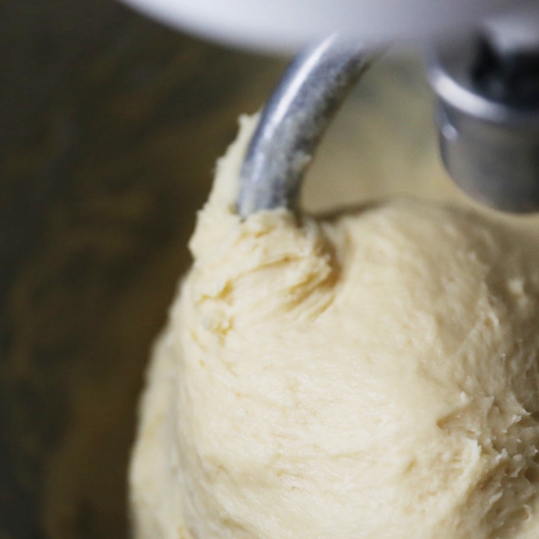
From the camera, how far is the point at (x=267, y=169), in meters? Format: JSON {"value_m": 0.365}
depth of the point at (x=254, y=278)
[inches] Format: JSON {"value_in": 14.6}
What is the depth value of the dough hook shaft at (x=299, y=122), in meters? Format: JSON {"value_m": 0.349}
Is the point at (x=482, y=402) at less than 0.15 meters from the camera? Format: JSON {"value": false}
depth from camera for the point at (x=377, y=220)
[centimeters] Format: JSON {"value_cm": 38.8}
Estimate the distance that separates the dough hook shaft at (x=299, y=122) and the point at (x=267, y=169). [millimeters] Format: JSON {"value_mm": 21}
